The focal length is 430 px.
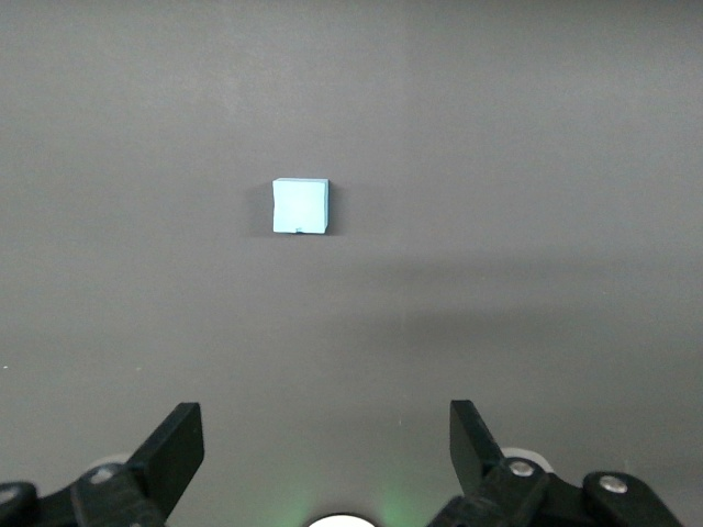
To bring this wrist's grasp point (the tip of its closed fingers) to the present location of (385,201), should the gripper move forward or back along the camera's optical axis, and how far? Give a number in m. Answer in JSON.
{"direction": "forward", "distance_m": 0.388}

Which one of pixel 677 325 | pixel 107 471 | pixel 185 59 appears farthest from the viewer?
pixel 677 325

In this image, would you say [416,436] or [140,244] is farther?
[416,436]

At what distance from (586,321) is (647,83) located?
314 mm

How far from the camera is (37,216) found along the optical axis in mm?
550

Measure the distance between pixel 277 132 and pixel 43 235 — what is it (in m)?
0.339

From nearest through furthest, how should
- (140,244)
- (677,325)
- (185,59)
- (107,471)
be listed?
(107,471), (185,59), (140,244), (677,325)

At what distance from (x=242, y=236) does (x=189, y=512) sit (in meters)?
0.455

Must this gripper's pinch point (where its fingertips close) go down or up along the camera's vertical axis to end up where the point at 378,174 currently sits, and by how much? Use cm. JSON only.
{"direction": "up", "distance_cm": 18.3}

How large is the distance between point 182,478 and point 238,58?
49.9cm

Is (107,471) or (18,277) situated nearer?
(107,471)

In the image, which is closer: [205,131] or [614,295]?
[205,131]

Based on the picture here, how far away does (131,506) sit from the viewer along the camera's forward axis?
0.089 metres

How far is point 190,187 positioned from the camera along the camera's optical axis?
544 millimetres

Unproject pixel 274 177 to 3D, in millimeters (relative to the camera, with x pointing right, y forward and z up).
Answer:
(-103, 544, 116)

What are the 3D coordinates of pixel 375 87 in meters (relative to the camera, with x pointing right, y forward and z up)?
(0.025, 0.518, 0.221)

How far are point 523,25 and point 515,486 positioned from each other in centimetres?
55.4

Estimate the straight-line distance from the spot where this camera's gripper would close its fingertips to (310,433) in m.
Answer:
0.509

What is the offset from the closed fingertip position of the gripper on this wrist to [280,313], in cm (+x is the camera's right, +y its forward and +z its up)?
(-9.2, 42.4, 0.0)

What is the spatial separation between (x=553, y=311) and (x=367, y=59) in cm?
41.5

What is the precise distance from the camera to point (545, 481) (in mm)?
102

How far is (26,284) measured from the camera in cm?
57.2

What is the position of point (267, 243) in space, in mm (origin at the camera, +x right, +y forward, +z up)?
(-116, 564, 33)

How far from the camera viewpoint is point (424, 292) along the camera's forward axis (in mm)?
584

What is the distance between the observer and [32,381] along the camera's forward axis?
0.606 meters

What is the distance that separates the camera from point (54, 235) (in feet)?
1.824

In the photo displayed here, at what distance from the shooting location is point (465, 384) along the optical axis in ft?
2.031
